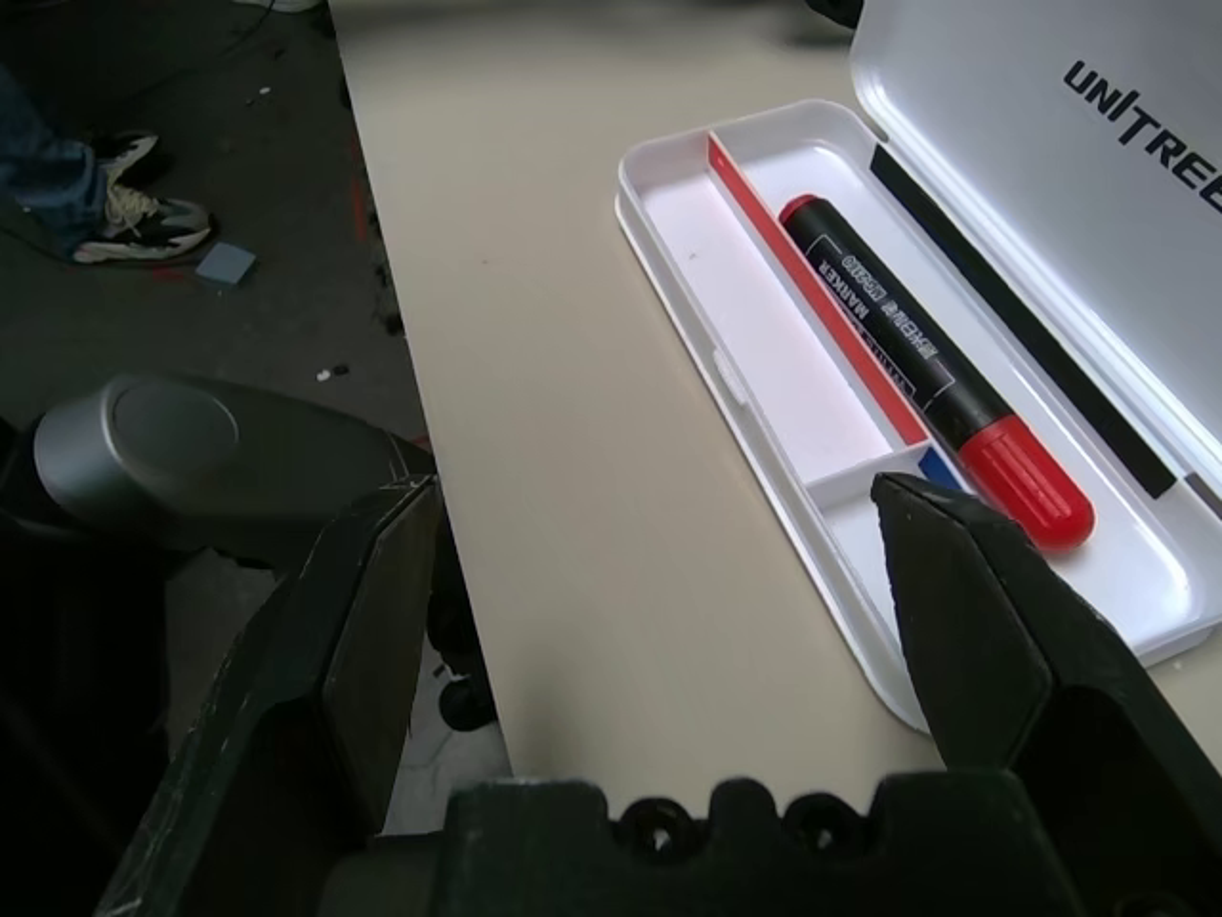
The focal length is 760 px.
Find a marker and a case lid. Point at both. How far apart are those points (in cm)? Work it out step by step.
Marker: at (1003, 457), depth ≈ 17.8 cm
Case lid: at (1054, 123), depth ≈ 19.0 cm
Difference across the image ≈ 8.8 cm
Depth difference = 19.0 − 17.8 = 1.2 cm
Straight-line distance = √(difference across the image² + depth difference²) = √(8.8² + 1.2²) = 8.9 cm
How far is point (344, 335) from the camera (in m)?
1.183
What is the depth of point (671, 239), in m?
0.238
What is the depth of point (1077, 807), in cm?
7.7
